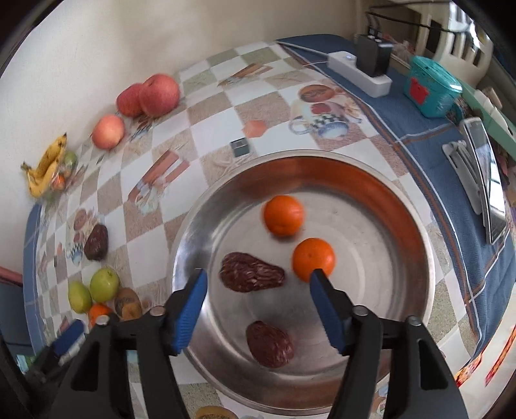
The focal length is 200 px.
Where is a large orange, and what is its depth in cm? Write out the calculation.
Position in the image: (312, 253)
Endpoints: (292, 265), (334, 252)
Apparent size = √((334 − 292)² + (265 − 252)²) = 44 px
Actual size ≈ 3.3 cm
Depth = focal length × actual size ÷ apparent size = 200 × 3.3 ÷ 44 = 15.0 cm
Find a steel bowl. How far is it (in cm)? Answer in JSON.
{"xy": [377, 234], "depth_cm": 15.7}
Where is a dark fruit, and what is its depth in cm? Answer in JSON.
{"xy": [95, 246], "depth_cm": 19.4}
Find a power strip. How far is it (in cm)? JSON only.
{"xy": [341, 61], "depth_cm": 21.7}
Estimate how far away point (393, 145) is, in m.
0.18
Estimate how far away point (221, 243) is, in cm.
18.4
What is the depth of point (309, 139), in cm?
20.4
